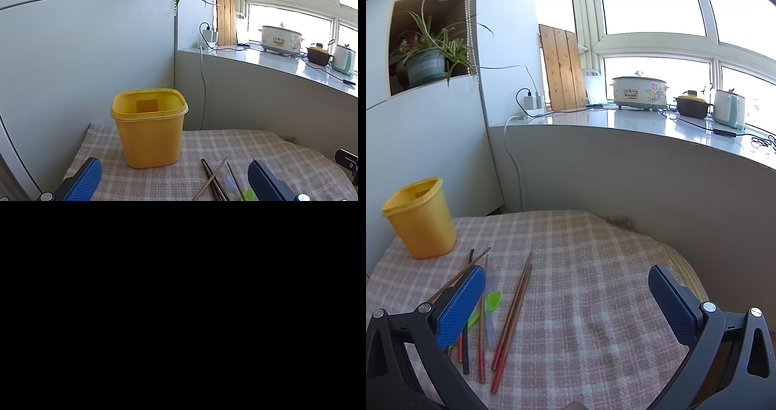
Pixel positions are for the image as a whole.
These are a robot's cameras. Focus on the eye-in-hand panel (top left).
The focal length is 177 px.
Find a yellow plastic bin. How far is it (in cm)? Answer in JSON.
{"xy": [150, 127], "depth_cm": 30.9}
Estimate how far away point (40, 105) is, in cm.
33.9
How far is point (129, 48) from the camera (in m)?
0.503
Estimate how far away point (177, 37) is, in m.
0.641
